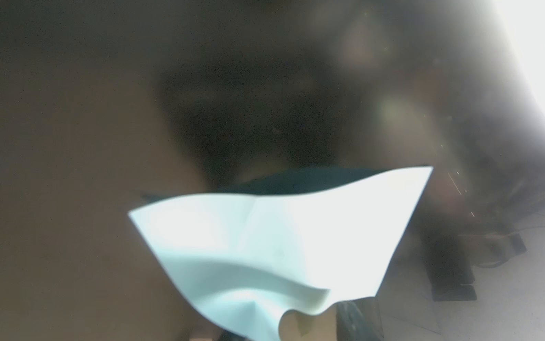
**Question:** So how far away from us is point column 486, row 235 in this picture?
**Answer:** around 152 mm

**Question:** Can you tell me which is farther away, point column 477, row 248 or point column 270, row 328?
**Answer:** point column 477, row 248

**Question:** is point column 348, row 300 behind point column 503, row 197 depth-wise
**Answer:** no

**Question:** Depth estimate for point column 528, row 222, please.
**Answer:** around 146 mm

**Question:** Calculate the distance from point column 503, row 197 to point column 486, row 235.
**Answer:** around 33 mm

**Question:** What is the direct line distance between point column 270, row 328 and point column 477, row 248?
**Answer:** around 169 mm

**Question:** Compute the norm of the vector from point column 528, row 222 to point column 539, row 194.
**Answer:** around 23 mm

